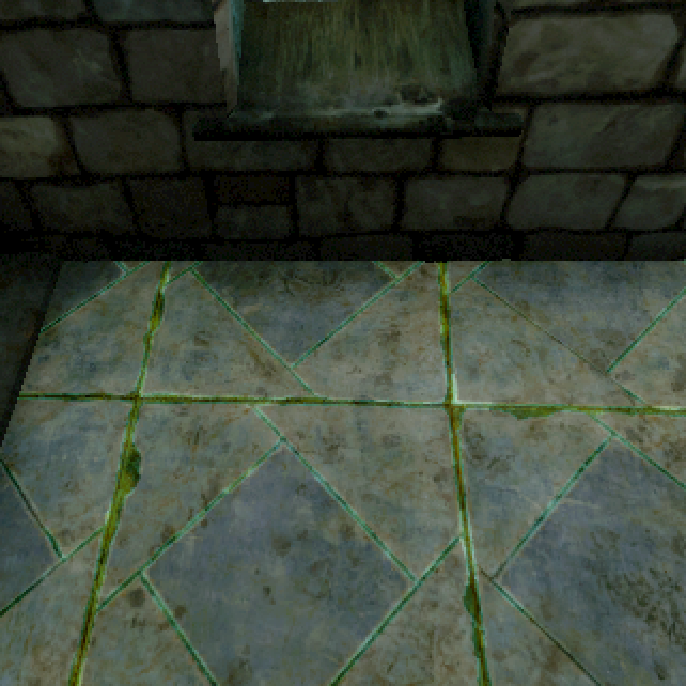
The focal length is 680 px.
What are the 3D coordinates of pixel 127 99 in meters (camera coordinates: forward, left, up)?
(2.23, 0.76, 0.86)

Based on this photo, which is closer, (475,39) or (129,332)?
(475,39)

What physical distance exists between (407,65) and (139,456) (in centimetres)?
172

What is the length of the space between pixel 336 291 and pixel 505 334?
0.69 metres

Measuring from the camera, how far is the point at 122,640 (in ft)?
7.11

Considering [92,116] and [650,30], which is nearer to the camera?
[650,30]

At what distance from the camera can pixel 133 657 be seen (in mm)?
2147

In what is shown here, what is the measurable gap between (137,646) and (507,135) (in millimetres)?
2032

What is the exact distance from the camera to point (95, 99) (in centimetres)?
222

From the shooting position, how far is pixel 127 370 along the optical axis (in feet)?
8.75

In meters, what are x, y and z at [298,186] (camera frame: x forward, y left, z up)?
(2.61, 0.18, 0.62)

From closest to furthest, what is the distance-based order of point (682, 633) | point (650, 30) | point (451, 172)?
point (650, 30), point (682, 633), point (451, 172)

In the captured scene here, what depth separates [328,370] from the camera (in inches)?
106

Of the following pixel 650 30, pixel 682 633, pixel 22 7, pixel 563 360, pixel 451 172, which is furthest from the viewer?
pixel 563 360

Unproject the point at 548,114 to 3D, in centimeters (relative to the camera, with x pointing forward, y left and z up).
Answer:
(234, -70, 80)

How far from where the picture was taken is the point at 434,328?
281cm

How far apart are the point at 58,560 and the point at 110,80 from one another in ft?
5.25

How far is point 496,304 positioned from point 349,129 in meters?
1.00

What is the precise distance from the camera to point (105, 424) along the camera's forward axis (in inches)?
100

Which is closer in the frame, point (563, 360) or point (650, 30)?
point (650, 30)

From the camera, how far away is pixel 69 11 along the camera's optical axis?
194 centimetres

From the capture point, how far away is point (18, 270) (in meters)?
2.86

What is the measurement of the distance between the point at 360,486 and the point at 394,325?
0.68m
